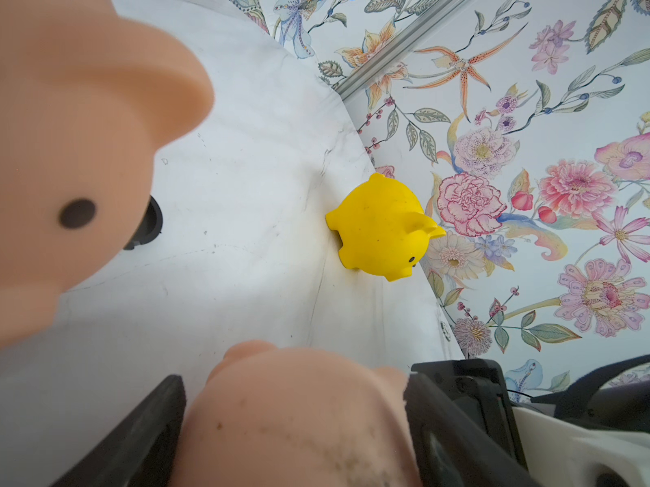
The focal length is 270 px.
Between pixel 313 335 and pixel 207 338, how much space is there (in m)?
0.10

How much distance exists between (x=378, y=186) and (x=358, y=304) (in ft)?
0.43

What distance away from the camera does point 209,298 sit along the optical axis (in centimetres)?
16.3

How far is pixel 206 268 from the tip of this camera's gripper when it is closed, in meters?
0.10

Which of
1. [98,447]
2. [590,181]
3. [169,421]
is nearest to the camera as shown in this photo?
[98,447]

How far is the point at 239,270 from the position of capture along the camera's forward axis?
7.56 inches

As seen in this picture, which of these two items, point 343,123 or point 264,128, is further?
point 343,123

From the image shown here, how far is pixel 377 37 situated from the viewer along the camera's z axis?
679mm

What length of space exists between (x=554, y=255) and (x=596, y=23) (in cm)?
43.6

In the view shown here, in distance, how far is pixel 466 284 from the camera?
0.74m

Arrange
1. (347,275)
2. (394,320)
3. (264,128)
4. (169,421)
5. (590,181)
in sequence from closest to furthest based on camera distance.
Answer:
(169,421) < (264,128) < (347,275) < (394,320) < (590,181)

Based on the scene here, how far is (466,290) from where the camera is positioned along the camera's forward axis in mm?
737

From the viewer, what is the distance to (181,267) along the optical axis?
0.15m

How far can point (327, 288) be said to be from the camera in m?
0.29

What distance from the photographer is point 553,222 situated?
0.65 meters

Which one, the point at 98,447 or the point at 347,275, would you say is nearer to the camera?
the point at 98,447

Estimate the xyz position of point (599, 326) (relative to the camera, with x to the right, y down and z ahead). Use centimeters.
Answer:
(57.4, 16.3, 64.7)

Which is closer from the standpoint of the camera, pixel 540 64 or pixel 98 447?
pixel 98 447

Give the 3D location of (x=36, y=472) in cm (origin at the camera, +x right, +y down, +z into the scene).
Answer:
(-9.5, 7.1, 8.2)

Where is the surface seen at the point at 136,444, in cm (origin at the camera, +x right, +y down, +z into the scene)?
(-4.7, 4.7, 6.4)

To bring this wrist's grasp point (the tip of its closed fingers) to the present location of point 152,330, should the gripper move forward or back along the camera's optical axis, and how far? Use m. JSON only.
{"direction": "forward", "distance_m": 0.032}

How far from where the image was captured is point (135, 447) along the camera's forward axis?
0.207ft

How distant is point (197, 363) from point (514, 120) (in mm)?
780

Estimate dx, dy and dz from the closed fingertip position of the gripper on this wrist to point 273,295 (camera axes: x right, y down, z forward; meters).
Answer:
(-0.031, -0.011, 0.117)

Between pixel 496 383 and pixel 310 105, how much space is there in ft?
1.52

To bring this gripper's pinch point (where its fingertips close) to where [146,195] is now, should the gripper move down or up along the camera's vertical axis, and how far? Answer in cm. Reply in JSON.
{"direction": "up", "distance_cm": 6.2}

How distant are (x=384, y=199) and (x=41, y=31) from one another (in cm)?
29.4
